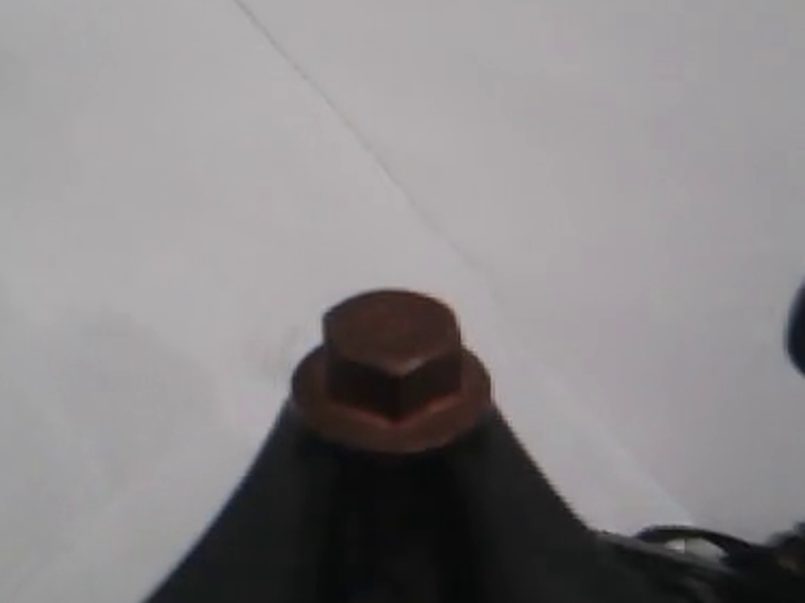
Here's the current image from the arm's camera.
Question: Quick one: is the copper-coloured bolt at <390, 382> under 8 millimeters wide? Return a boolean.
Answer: false

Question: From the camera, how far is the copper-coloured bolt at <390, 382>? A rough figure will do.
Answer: Roughly 10 centimeters.

